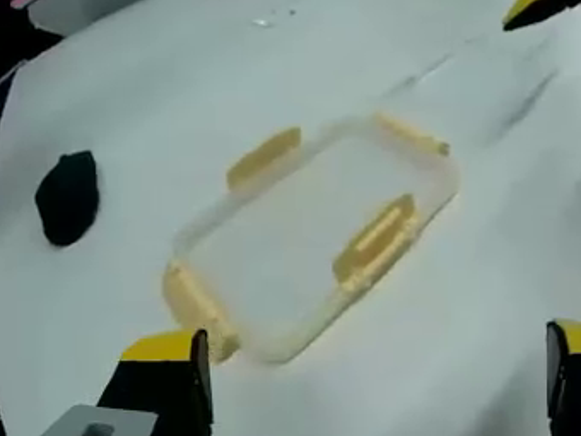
Q: Estimate the camera's range to the spot at (335, 188). Roughly is fine. Answer in a sentence.
A: The estimated depth of the spot at (335, 188) from the camera is 0.24 meters.
Q: How far off is the spot at (479, 404) from whoever took this picture? Roughly is fine. Answer in a sentence.
A: In camera coordinates, the spot at (479, 404) has a depth of 0.14 meters.
Q: Is the spot at (359, 365) out past 0.08 meters from the camera? Return a boolean.
A: true
Q: The spot at (552, 5) further away than the spot at (559, 132)? Return a boolean.
A: false
Q: What distance separates the spot at (378, 26) from the camera? Roughly is fine. Answer in a sentence.
A: In this image, the depth of the spot at (378, 26) is roughly 0.40 meters.
Q: How far away does the spot at (282, 335) sit from the point where this was shot? Roughly is fine. Answer in a sentence.
A: The picture puts the spot at (282, 335) at a depth of 0.18 meters.
Q: How far are the spot at (335, 188) and the spot at (282, 335) from each other? Roughly is fine. Answer in a sentence.
A: The spot at (282, 335) lies at a distance from the spot at (335, 188) of about 0.10 meters.
